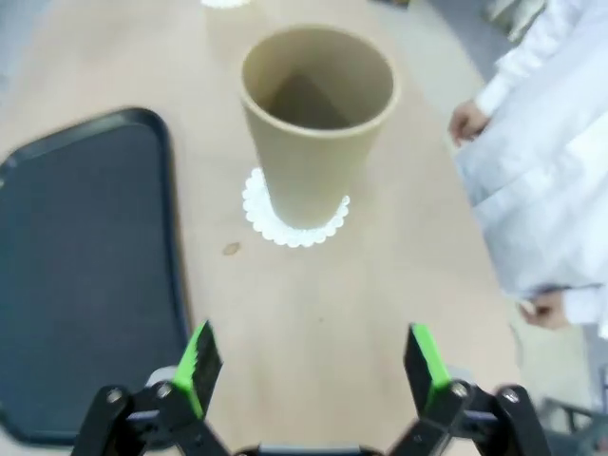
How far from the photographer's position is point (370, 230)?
0.305 metres

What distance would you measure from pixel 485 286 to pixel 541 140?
231 millimetres

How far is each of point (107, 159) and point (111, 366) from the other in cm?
20.6

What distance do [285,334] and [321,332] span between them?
0.030 m

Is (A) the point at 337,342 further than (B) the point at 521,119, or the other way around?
(B) the point at 521,119

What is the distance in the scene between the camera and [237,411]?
0.252 meters

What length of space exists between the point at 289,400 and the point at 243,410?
0.126ft

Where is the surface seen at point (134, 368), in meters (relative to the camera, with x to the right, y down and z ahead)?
(-0.149, 0.111, 0.252)

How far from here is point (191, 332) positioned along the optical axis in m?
0.261

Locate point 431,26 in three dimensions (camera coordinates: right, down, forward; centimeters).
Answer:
(71.8, -124.4, 167.6)

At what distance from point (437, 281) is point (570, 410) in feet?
4.340

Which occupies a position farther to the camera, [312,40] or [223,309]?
[223,309]

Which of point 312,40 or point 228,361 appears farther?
point 228,361

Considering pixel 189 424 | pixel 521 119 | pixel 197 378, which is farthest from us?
pixel 521 119

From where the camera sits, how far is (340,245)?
0.300 m

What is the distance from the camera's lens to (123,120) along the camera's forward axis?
0.323 m

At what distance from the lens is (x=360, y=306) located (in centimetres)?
28.4

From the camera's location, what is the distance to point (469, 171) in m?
0.524

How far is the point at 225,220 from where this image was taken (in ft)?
0.990

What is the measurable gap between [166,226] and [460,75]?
1755 mm

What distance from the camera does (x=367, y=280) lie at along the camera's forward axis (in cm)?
29.1

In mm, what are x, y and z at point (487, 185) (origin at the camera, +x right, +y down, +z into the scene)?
(278, -81, 486)

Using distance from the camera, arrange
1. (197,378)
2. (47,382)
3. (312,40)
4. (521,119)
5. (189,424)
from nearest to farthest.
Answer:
(189,424) < (197,378) < (312,40) < (47,382) < (521,119)
